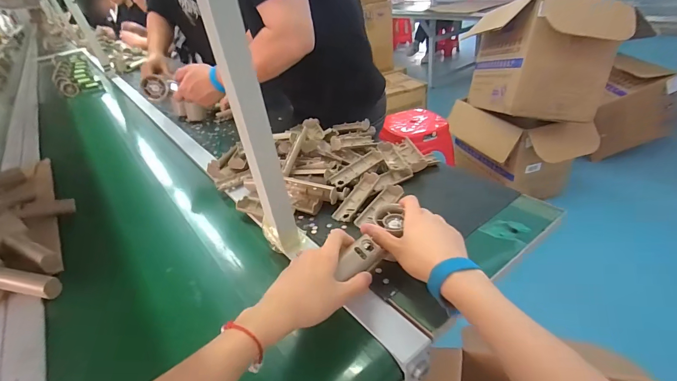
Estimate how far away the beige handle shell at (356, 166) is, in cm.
61.9
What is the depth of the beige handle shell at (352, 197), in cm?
55.6
